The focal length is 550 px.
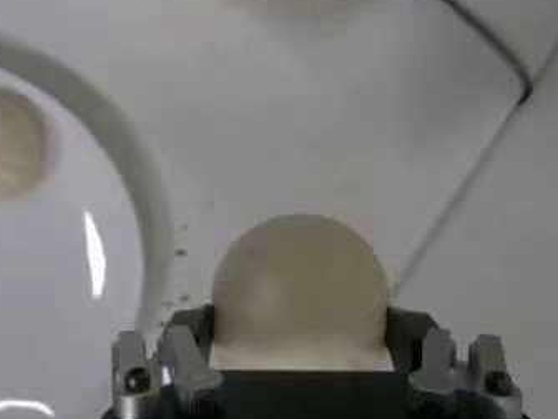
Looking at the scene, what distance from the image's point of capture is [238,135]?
49.0 centimetres

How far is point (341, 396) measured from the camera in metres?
0.157

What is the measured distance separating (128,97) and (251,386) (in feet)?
1.149

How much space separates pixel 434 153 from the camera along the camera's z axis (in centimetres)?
55.3

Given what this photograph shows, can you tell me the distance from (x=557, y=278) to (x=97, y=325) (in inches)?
19.95

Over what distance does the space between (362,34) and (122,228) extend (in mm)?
283

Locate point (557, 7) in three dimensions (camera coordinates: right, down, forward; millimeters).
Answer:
(294, -214, 567)

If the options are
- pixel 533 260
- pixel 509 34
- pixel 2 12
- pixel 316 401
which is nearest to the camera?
pixel 316 401

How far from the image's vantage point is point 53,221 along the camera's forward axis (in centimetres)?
45.0

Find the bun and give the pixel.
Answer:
(299, 286)

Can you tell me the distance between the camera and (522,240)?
60.7cm

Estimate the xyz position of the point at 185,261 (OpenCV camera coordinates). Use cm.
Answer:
(-8.6, 4.8, 50.2)

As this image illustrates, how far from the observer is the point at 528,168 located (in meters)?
0.589

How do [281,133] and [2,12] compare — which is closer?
[2,12]

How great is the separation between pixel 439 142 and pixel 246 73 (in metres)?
0.211

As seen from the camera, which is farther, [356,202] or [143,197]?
[356,202]

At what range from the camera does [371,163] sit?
21.05 inches

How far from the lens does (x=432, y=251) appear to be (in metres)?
0.574
